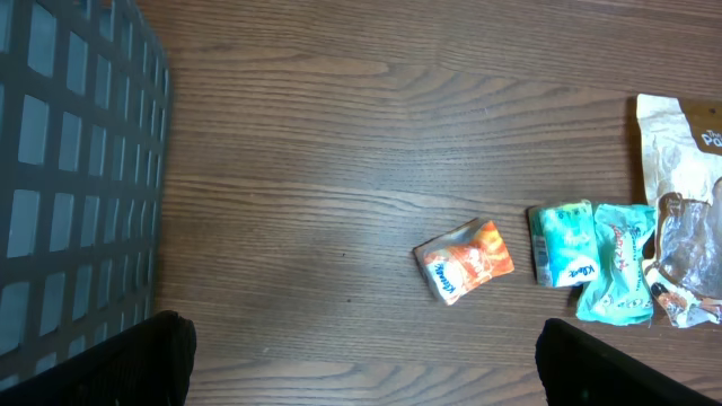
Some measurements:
Operator: What move do the gripper fingers need, in their own frame, to reach the grey plastic basket @ 86,91?
Robot: 13.5 centimetres to the left, 4.3 centimetres up, 11.3 centimetres forward
Operator: What's the remaining forward stroke to the small orange packet @ 465,257?
Robot: approx. 19.3 centimetres
Operator: Where is the small orange packet @ 465,257 left-right relative to the gripper fingers, and how far?
Robot: 8.9 centimetres to the right
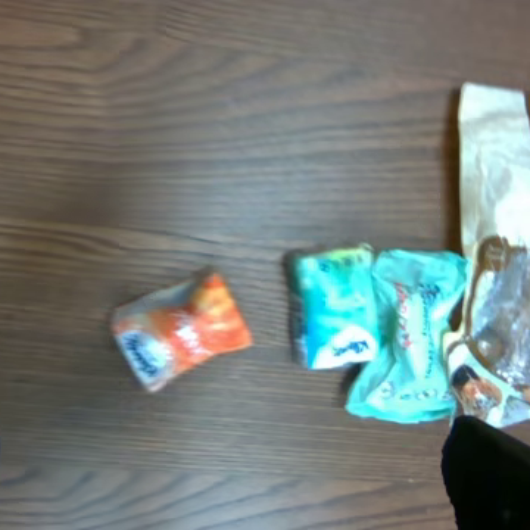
Operator: What's the remaining forward stroke to the small orange packet @ 178,326?
Robot: approx. 16.8 centimetres
Operator: Where is the small orange packet @ 178,326 left-right relative to the gripper fingers, and how far?
Robot: 2.1 centimetres to the left
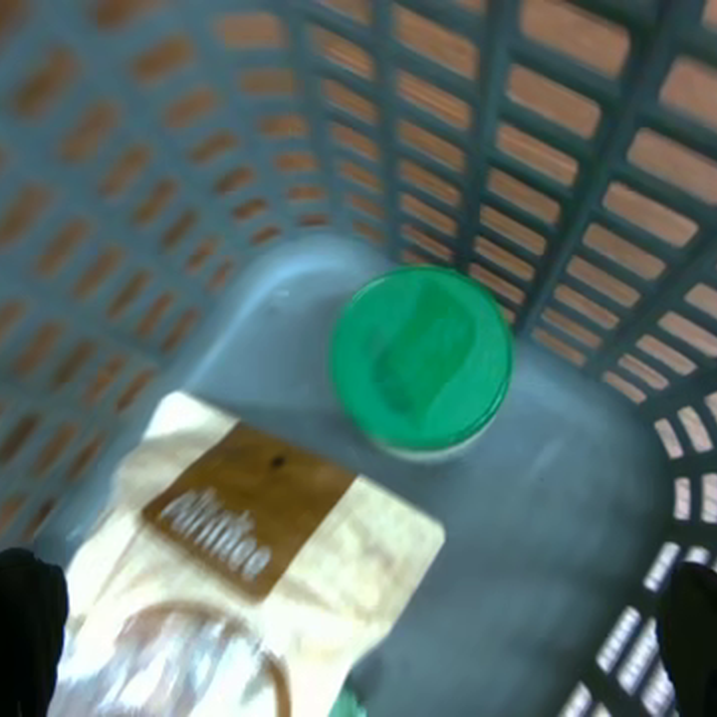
Operator: What's the remaining forward stroke to the grey plastic basket @ 66,200?
Robot: approx. 14.3 centimetres
Operator: Where is the grey plastic basket @ 66,200 left-right relative to the gripper fingers, and how far?
Robot: 9.5 centimetres to the left
